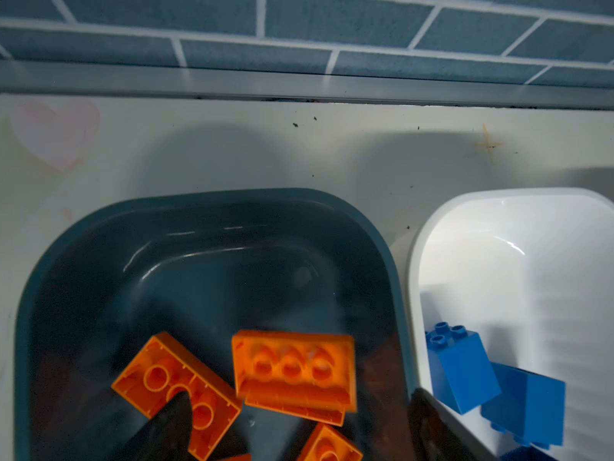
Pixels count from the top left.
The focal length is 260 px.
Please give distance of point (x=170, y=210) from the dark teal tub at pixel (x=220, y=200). Approx. 2.2 cm.
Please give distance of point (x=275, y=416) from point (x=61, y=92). Approx. 26.5 cm.
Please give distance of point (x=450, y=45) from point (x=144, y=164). Approx. 25.8 cm.
